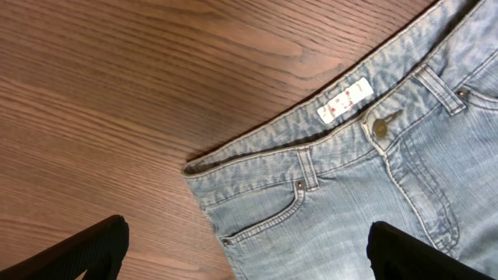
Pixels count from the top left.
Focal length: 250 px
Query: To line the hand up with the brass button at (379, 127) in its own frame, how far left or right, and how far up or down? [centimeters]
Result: The gripper should go 12.8 cm to the right and 2.5 cm down.
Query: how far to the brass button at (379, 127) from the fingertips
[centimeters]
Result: approx 20.4 cm
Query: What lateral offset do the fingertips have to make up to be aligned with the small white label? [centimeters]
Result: 9.9 cm to the right, more or less.
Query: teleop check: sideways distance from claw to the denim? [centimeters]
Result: Around 4.9 cm to the right.
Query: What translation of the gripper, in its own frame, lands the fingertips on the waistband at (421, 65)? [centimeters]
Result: In the end effector's own frame, reaching the waistband at (421, 65) takes a move of 15.5 cm to the right, 3.4 cm up and 16.2 cm forward.
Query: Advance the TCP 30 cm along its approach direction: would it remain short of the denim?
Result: no
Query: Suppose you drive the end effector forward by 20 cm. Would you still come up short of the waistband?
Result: no
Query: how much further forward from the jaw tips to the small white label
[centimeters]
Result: About 16.0 cm, forward only.
